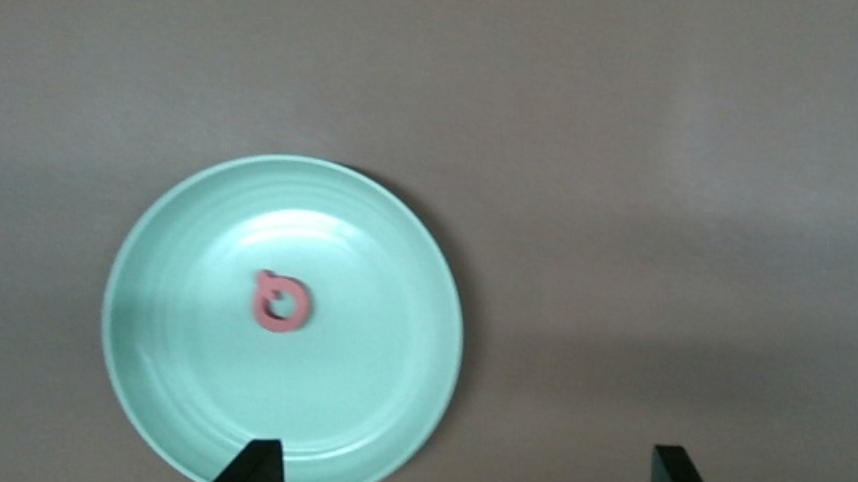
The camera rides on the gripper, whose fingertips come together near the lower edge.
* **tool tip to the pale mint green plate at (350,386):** 8.9 in
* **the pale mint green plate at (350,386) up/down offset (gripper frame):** down 1.7 in
